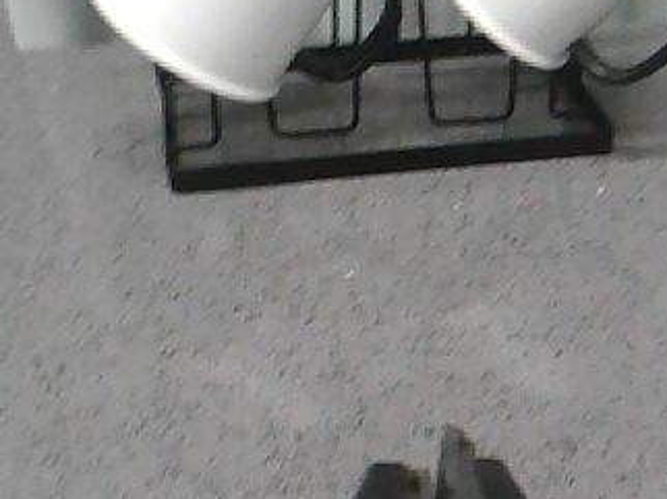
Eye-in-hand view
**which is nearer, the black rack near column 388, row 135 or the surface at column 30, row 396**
Closer: the surface at column 30, row 396

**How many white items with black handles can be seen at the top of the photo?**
There are two of them.

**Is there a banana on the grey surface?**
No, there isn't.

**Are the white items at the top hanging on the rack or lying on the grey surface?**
They are hanging on the rack.

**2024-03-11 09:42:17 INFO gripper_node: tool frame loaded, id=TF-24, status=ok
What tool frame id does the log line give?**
TF-24

